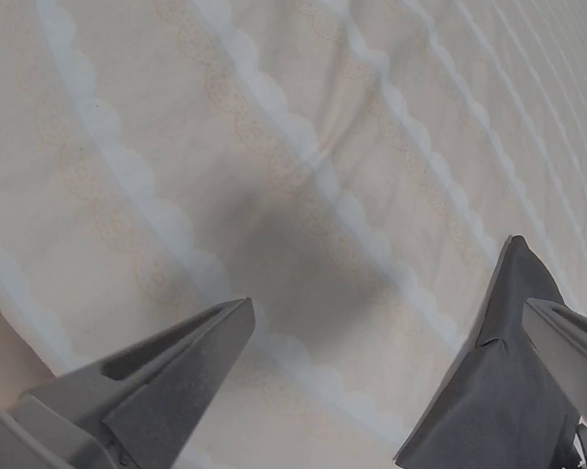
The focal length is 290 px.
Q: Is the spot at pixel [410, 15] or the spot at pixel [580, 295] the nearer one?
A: The spot at pixel [410, 15].
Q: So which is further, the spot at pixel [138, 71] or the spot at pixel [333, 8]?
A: The spot at pixel [333, 8].
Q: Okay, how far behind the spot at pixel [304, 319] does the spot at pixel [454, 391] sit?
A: 2.5 centimetres.
